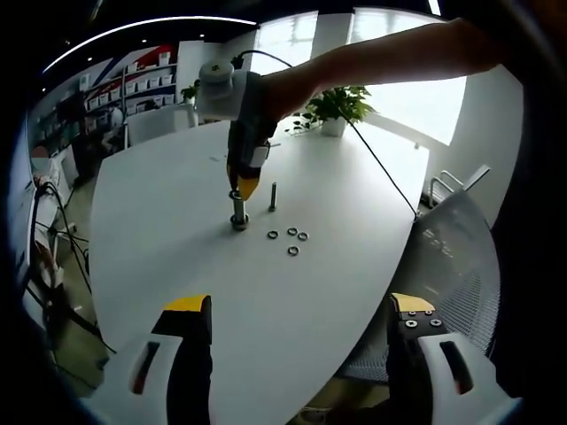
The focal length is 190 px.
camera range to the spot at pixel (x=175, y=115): 80.9 cm
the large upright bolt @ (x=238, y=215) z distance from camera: 30.9 cm
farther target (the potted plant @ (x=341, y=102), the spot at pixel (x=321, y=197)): the potted plant @ (x=341, y=102)
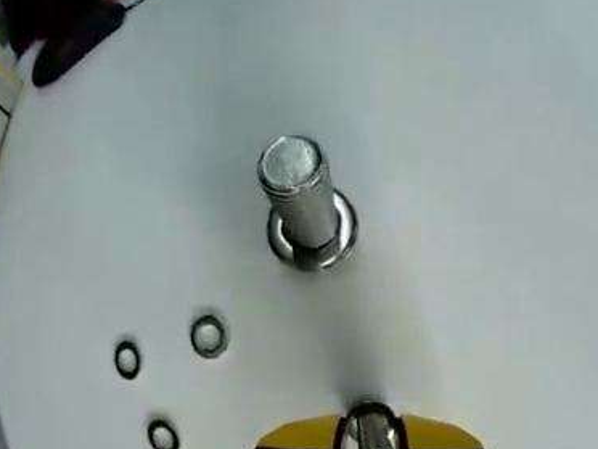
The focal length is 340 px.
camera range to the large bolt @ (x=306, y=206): 9.6 cm
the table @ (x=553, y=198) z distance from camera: 13.8 cm
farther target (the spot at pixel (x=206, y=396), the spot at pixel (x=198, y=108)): the spot at pixel (x=198, y=108)
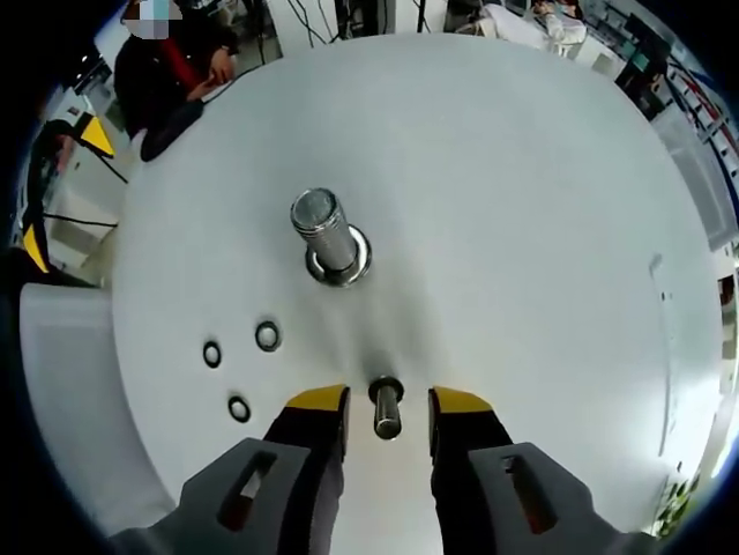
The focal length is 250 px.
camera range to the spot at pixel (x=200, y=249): 15.1 cm
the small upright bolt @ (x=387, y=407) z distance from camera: 9.0 cm
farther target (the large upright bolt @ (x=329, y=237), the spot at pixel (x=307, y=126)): the spot at pixel (x=307, y=126)
